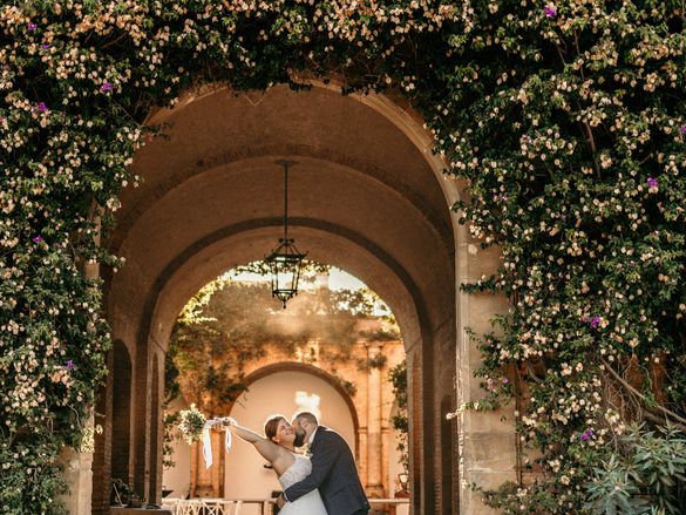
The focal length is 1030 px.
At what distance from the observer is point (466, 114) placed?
8.27 meters

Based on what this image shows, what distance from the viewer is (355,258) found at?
16573 mm

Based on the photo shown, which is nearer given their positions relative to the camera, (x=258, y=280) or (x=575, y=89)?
(x=575, y=89)

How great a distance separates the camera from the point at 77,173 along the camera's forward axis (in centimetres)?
804

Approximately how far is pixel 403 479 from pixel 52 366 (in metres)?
17.7

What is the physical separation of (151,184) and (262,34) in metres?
4.71

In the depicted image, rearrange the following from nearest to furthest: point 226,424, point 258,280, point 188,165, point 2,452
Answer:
point 2,452
point 226,424
point 188,165
point 258,280

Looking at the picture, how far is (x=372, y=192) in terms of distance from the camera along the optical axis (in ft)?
44.9

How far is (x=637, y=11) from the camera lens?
810cm

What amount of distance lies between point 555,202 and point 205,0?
3154 mm

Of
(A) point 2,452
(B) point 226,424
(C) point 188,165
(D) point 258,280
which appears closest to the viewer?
(A) point 2,452

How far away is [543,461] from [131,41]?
462 centimetres

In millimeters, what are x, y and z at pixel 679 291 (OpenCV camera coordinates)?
(2591, 262, 7999)

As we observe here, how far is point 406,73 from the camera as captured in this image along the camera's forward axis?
28.1ft

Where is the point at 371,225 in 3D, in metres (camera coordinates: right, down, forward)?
(0.41, -0.46, 15.02)

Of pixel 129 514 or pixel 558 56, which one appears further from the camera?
pixel 129 514

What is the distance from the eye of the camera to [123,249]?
12929 mm

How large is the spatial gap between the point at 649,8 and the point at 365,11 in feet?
7.32

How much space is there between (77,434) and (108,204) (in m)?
1.80

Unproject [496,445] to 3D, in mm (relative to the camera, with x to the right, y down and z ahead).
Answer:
(1231, 1505, 8286)

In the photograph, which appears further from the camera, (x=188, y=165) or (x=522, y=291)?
(x=188, y=165)

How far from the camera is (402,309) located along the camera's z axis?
17.0 meters

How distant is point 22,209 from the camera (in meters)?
7.80
